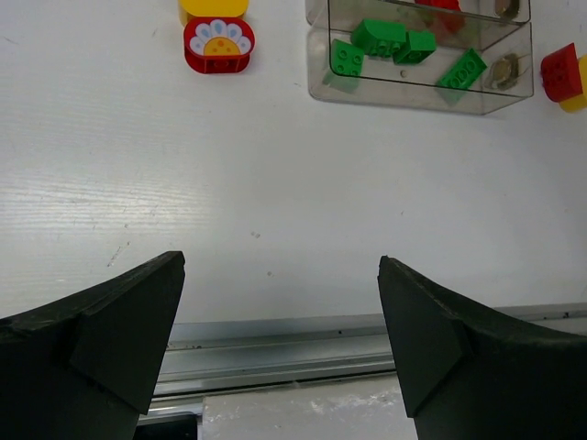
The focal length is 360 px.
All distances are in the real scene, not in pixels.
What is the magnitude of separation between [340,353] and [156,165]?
26.4 centimetres

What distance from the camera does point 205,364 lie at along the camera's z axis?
0.340 meters

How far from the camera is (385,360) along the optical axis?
0.395 meters

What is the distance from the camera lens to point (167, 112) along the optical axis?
1.094ft

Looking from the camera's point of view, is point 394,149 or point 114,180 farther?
point 394,149

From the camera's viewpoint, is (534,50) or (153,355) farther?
(534,50)

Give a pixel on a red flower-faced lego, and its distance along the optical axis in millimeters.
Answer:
(218, 44), 316 millimeters

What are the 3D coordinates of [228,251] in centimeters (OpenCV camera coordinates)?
(-6.2, 2.7, 34.5)

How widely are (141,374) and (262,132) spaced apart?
282 millimetres

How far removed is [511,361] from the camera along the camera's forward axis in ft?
0.194

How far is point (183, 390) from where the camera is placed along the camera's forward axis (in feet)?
1.096

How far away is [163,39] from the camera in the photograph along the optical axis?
0.335 metres

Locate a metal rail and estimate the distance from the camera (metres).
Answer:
(276,354), 0.360 metres

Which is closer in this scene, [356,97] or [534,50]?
[356,97]

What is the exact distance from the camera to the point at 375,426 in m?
0.373

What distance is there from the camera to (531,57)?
14.52 inches

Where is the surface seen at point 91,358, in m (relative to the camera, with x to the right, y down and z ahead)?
(-0.047, 0.032, 0.084)

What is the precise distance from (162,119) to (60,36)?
109 mm

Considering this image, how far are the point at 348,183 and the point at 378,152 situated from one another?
50 millimetres
